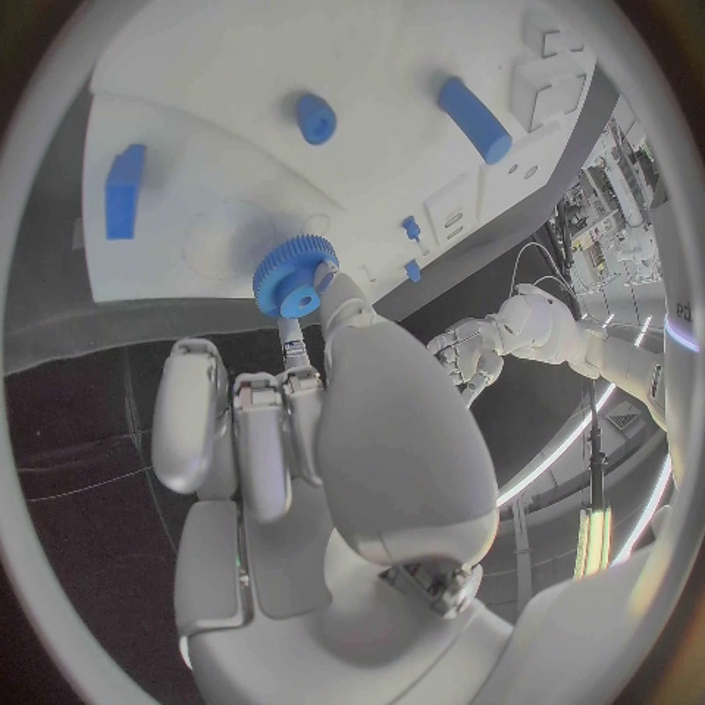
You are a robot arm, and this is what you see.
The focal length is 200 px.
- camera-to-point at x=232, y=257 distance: 12.0cm.
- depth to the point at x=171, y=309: 12.5cm.
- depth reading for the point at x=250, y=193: 8.6cm.
